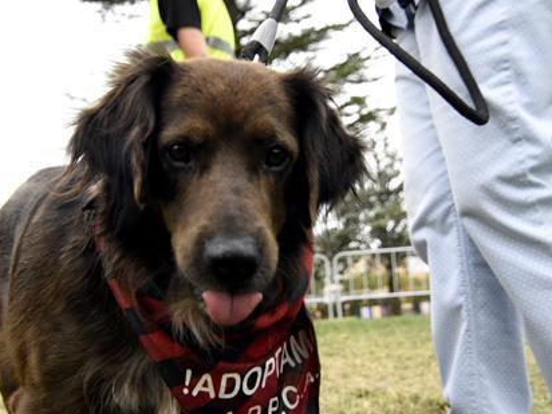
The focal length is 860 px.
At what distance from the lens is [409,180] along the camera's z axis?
108 inches

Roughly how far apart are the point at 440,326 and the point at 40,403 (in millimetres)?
1214

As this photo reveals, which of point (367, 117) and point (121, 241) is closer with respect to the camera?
point (121, 241)

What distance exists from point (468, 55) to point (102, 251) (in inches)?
43.2

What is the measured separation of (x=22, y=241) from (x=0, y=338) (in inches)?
26.6

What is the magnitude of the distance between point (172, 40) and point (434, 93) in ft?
5.85

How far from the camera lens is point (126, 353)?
7.06 feet

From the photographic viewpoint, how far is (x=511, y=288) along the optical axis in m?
2.33

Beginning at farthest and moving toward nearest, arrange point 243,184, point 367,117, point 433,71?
1. point 367,117
2. point 433,71
3. point 243,184

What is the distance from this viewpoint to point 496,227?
234 centimetres

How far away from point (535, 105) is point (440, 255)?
22.5 inches

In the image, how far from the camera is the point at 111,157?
2142 millimetres

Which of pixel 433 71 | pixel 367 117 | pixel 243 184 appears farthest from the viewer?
pixel 367 117

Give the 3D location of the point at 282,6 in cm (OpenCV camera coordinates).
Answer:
(2, -56, 244)

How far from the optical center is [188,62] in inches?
90.6

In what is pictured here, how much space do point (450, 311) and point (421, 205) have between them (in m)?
0.34

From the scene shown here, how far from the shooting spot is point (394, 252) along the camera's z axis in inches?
661

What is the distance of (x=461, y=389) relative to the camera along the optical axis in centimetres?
257

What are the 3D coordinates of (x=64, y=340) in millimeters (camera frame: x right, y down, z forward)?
(-525, 334, 2115)

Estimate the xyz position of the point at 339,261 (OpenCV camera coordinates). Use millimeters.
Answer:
(1211, 1053, 16605)

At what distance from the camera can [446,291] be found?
262cm
